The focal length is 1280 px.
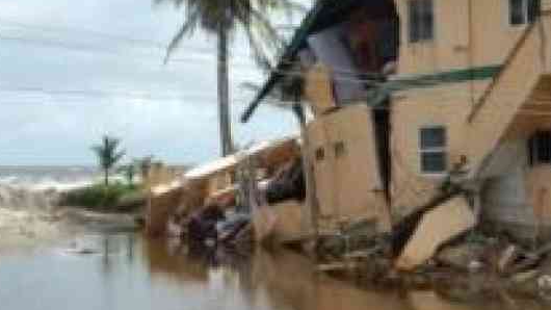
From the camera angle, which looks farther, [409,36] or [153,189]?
[153,189]

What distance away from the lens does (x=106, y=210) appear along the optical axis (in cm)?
6010

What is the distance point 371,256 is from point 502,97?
601 cm

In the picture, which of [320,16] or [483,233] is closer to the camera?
[483,233]

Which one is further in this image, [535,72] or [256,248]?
[256,248]

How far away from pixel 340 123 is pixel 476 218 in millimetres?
7402

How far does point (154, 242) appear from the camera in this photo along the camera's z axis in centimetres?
4751

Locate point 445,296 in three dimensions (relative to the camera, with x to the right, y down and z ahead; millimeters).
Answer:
(3687, 3086, 27693)

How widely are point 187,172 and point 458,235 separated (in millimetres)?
22784

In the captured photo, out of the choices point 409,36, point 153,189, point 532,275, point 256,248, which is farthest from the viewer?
point 153,189

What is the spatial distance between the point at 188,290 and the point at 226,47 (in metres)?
28.8

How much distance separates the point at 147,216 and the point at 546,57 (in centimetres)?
2558

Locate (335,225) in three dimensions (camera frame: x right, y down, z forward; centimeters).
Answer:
(178, 209, 3817)

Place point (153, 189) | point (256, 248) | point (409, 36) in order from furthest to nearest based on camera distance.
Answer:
point (153, 189)
point (256, 248)
point (409, 36)

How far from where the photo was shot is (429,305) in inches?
1040

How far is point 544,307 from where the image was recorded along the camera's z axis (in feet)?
83.3

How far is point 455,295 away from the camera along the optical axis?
27738 mm

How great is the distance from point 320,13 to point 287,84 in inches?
270

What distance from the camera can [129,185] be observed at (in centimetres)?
6233

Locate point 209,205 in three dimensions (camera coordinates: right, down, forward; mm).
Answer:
(-2421, 1856, 47540)

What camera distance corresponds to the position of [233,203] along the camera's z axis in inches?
1864

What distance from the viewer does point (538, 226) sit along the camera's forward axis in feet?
101

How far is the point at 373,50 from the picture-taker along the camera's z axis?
1565 inches
